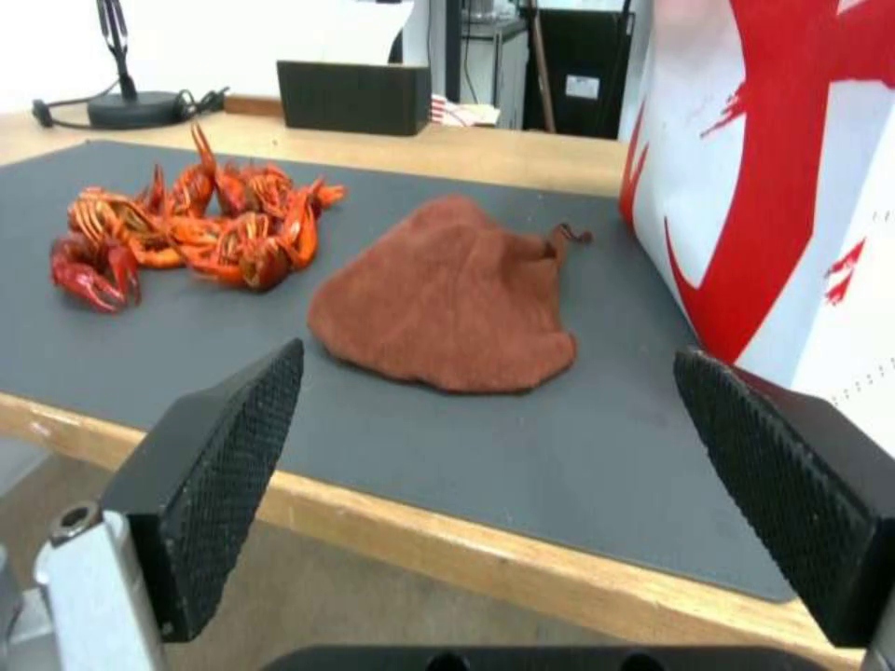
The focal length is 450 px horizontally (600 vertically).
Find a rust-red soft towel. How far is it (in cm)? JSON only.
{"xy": [448, 306], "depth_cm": 26.8}
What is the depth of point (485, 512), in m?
0.203
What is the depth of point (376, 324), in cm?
26.2
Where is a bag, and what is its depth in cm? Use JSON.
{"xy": [760, 183], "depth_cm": 22.8}
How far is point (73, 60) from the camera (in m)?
1.007
